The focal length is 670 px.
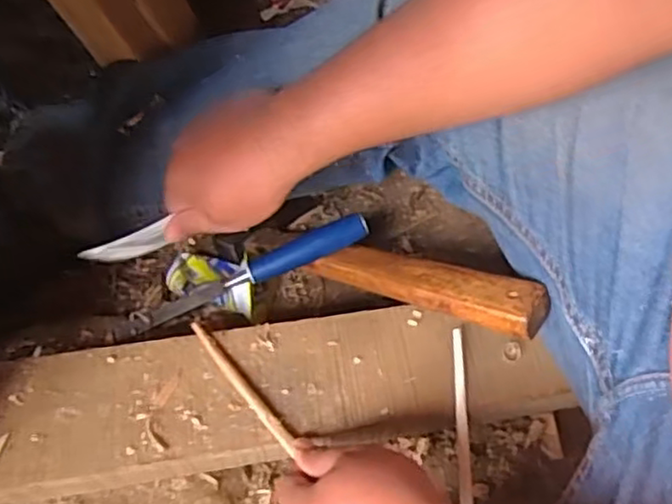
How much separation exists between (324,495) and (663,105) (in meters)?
0.333

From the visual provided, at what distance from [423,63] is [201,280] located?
1.052ft

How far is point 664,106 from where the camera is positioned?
43.8 cm

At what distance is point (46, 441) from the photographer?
0.481 metres

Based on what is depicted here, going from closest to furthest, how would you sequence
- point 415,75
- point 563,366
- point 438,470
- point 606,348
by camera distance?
point 415,75 < point 606,348 < point 563,366 < point 438,470

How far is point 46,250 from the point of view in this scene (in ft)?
1.987

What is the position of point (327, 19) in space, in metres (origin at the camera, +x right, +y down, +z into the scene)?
(-0.007, -0.194, 0.554)

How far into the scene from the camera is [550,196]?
1.540ft

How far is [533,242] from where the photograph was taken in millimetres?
482

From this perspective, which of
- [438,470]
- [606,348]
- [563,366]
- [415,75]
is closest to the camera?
[415,75]

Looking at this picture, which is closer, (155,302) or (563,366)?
(563,366)

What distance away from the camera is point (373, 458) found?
1.361ft

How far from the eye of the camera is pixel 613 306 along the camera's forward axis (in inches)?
17.21

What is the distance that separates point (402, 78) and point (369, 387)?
235mm

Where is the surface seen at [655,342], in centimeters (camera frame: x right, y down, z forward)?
(19.2, 5.4, 40.2)

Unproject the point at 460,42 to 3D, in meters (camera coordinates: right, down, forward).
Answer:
(0.069, -0.116, 0.365)

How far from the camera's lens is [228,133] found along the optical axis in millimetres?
462

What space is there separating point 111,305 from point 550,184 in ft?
1.259

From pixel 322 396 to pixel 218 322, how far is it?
147 mm

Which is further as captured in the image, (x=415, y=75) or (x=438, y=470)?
(x=438, y=470)

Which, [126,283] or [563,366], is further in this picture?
[126,283]

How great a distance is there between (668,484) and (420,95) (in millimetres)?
255

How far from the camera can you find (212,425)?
1.608 feet
